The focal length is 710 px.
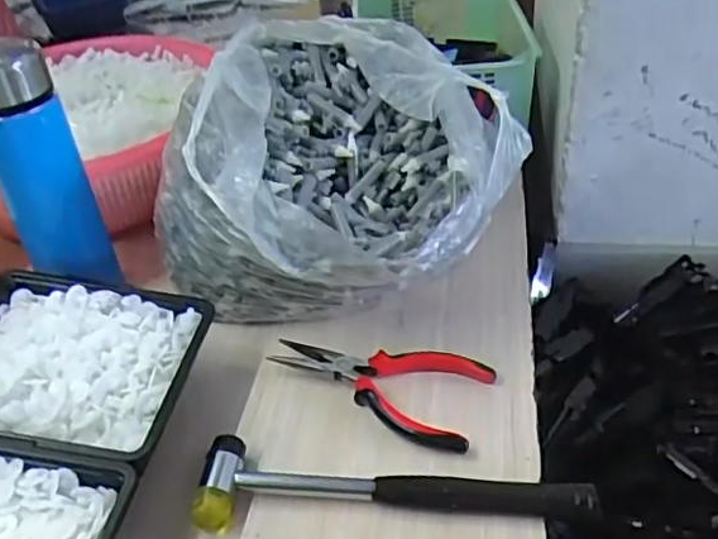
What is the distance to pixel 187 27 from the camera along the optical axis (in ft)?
4.008

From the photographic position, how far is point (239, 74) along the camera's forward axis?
533mm

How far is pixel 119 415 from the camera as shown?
45.3 cm

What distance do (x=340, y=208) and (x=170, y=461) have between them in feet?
0.694

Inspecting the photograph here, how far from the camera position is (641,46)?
0.604 metres

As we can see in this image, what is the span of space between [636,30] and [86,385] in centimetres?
51.3

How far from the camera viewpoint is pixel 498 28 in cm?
94.4

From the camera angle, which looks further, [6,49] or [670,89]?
[670,89]

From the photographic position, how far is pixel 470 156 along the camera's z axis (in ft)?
1.720

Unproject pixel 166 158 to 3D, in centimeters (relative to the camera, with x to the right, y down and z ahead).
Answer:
(-15.2, -8.8, 56.0)

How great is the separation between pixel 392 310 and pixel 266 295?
10.5 centimetres

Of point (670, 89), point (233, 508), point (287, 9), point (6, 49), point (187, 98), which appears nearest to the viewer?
point (233, 508)

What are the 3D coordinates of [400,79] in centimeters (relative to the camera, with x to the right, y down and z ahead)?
(3.3, -15.3, 57.1)

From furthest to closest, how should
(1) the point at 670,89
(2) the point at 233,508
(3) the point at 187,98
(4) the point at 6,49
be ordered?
(1) the point at 670,89 → (3) the point at 187,98 → (4) the point at 6,49 → (2) the point at 233,508

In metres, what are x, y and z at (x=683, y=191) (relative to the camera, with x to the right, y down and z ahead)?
(0.314, -0.075, 0.692)

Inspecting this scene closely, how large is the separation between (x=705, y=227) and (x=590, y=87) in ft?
0.629

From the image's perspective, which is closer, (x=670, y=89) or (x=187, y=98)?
(x=187, y=98)

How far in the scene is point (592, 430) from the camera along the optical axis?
60.0cm

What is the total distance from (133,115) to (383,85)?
0.789ft

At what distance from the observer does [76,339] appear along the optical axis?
0.481 m

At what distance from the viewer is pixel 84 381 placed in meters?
0.460

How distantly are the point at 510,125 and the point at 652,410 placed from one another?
0.270 metres

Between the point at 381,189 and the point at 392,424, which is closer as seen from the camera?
the point at 392,424
